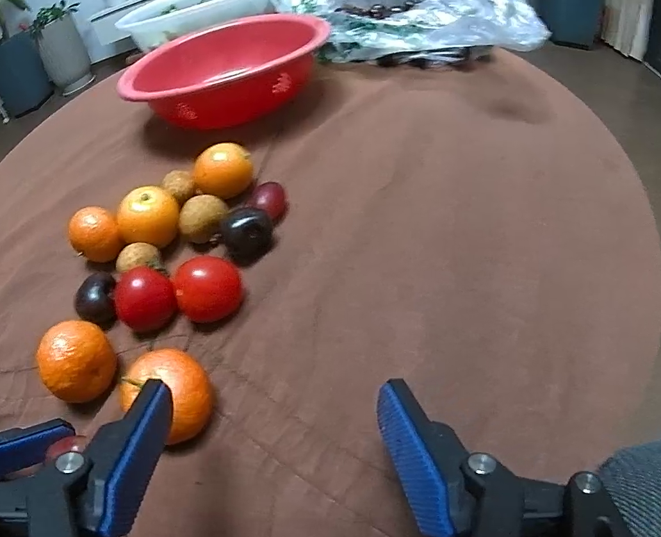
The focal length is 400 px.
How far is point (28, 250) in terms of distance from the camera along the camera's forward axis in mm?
238

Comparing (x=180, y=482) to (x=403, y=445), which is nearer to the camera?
(x=403, y=445)

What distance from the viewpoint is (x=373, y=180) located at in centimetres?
24.3

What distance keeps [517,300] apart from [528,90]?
256 mm

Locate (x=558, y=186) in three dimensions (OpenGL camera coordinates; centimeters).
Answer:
(15.6, 5.6, -23.0)

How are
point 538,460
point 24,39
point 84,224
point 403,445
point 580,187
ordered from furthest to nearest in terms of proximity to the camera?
point 24,39 > point 580,187 > point 84,224 > point 538,460 > point 403,445

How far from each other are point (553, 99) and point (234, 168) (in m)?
0.306

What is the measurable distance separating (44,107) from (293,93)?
2.450 metres

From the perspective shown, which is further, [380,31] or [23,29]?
[23,29]

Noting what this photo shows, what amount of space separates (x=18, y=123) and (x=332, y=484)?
8.973ft

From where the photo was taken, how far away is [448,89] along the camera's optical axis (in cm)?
32.1

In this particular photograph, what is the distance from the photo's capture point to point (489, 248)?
0.200m

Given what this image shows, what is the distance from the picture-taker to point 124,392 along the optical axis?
0.135 meters

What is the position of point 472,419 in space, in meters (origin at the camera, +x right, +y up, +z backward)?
(0.059, -0.060, -0.144)

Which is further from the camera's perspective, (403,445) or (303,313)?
(303,313)

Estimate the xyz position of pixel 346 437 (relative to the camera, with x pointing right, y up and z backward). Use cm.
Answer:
(0.8, -6.6, -14.4)

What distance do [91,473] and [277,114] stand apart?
0.302 m

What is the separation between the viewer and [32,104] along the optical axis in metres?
1.810

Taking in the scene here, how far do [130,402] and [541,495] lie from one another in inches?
5.59

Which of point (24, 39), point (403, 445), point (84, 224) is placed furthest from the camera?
point (24, 39)

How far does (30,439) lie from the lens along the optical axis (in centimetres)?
11.6

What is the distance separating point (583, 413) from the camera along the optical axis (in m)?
0.138

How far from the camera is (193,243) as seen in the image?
22.0 centimetres
